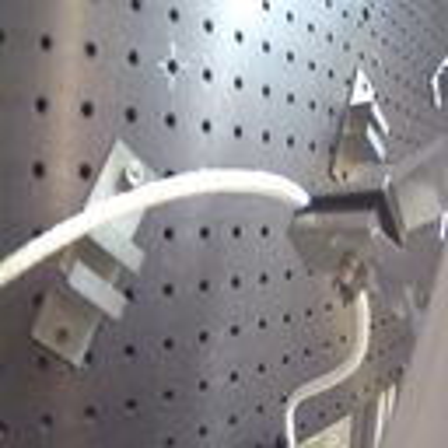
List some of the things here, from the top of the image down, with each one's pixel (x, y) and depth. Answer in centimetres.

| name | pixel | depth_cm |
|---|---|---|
| metal bracket | [365, 127] | 29.1 |
| metal bracket | [82, 292] | 15.1 |

